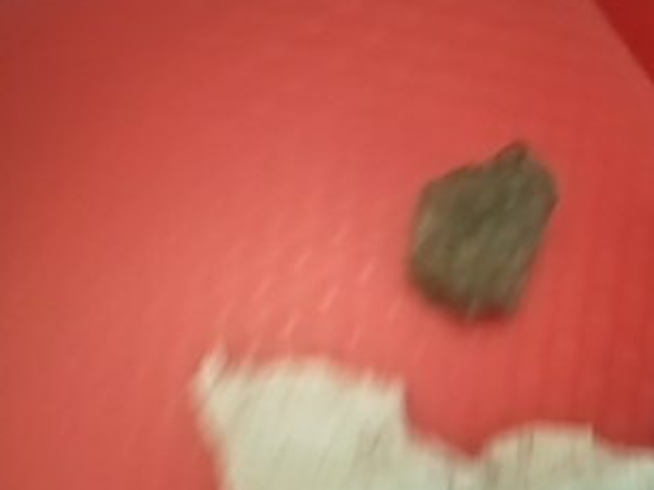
Range to the point at [82, 247] in millimeters? Roughly is fine.

192

What's the range from the camera to the point at [298, 298] in millimeters? Roughly is fine.

186

Tell me if the point at [137, 127] is nearer to the camera than 500 mm.

Yes.

What's the distance to the point at [631, 82] from the camera position in millimeters? Roughly is fine.

194

Tell me how far into the scene the point at [582, 324] sits, measured from the camera. (Unit: millimeters) Roughly is fine.

180

Tell me the distance between the camera and the point at [206, 189]. (Unit: millimeters) Roughly is fine.

194

